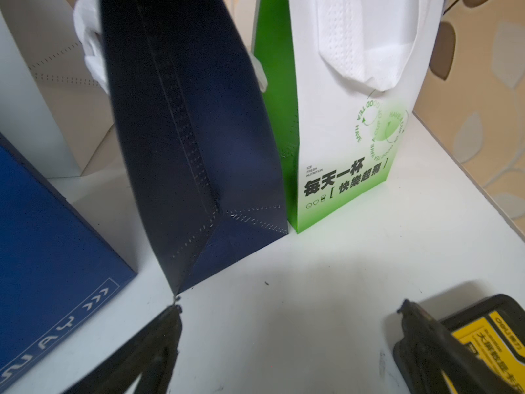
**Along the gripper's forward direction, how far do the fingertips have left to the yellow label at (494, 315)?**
Along where the gripper points, the separation between its tips and the yellow label at (494, 315) is 3.5 cm.

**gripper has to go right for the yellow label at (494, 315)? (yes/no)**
Yes.

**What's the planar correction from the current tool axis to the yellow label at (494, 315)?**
Aligning the claw with the yellow label at (494, 315) in the gripper's own frame takes 13.5 cm to the right and 4.5 cm down.

